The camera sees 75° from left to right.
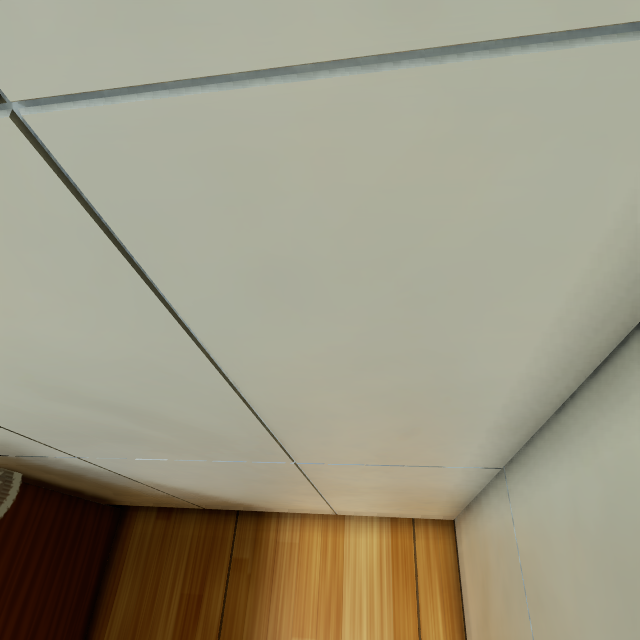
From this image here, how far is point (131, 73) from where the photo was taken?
11.4cm

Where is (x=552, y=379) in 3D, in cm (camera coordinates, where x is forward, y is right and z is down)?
(26.0, 14.7, 3.8)

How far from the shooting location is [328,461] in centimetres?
47.5

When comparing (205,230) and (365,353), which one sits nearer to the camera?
(205,230)

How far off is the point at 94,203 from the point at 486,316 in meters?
0.180

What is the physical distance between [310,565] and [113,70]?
2.940 feet

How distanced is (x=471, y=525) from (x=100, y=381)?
0.596m

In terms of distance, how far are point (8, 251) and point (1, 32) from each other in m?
0.104

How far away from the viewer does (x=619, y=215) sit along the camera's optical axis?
5.76 inches

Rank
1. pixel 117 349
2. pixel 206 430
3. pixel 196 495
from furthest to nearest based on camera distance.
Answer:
pixel 196 495
pixel 206 430
pixel 117 349

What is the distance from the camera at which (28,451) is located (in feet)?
1.717

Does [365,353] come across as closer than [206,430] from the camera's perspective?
Yes

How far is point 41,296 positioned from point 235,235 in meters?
0.121

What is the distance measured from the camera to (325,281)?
0.619ft

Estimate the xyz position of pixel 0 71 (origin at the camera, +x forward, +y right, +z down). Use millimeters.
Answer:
(116, -89, -70)

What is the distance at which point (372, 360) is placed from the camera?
0.253 m

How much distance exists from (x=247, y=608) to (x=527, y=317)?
846mm

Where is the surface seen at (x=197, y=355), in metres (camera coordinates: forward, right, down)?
(0.261, -0.077, 0.022)

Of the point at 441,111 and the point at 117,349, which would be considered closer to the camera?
the point at 441,111

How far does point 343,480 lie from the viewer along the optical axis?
0.560 metres

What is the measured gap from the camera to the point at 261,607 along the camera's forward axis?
79.2cm

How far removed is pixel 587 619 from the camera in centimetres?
26.9

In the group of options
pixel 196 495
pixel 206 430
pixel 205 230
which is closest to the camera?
pixel 205 230
